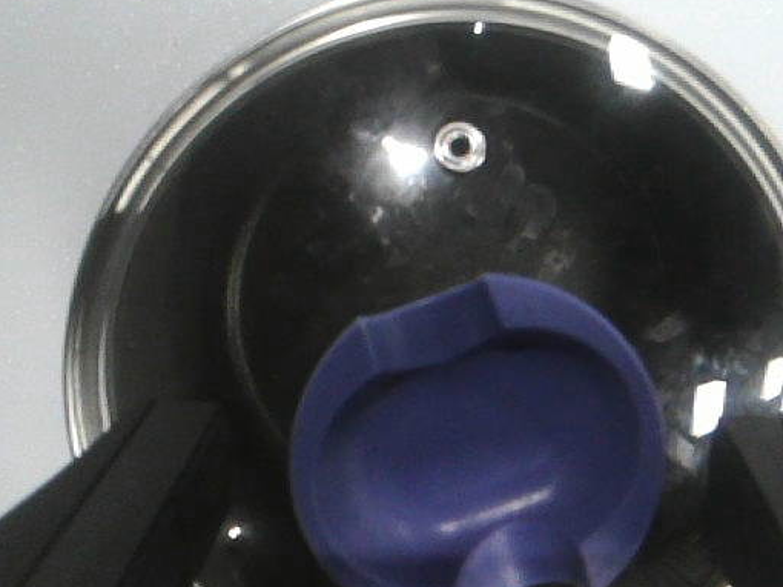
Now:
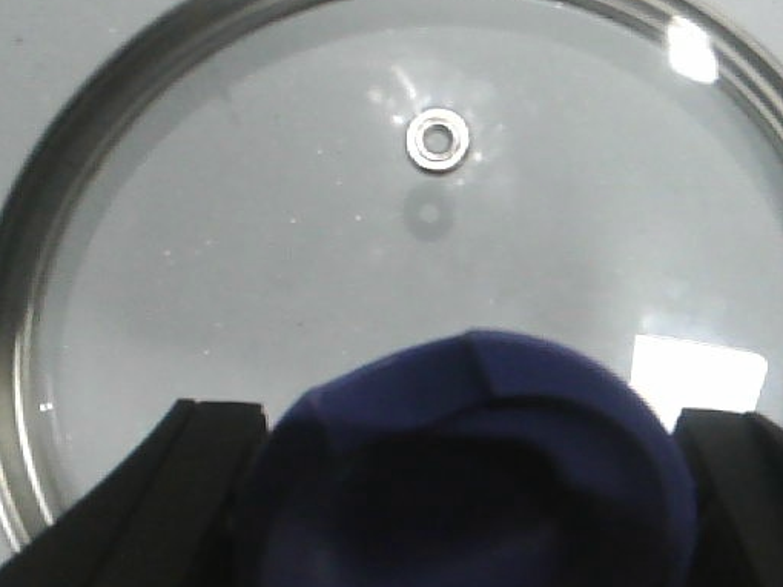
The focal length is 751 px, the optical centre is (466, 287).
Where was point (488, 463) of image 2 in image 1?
moved
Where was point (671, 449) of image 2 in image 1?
on the gripper
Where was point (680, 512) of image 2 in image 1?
on the gripper
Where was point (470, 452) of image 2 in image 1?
moved
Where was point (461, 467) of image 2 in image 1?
moved
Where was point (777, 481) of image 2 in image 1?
on the gripper
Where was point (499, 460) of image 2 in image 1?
moved
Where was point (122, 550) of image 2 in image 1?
on the gripper
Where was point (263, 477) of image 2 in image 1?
on the gripper
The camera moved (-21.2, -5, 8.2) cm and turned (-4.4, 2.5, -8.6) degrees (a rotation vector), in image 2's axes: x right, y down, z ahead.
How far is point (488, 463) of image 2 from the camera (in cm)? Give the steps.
Match in image 1: it moved, so can't triangulate
Depth ≈ 8.4 cm
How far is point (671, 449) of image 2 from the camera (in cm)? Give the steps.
Match in image 1: it moves with the camera, so can't triangulate
Depth ≈ 8.6 cm
